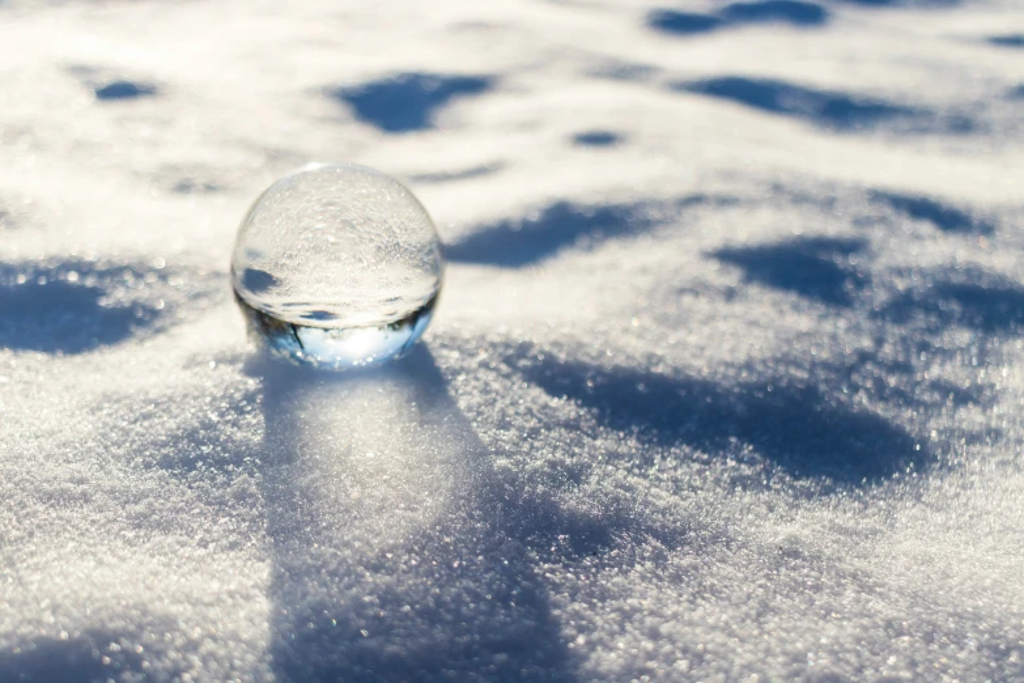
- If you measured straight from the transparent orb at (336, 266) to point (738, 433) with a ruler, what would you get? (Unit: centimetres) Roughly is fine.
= 17
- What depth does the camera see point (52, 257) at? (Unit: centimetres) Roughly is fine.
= 52
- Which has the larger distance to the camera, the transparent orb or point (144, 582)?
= transparent orb
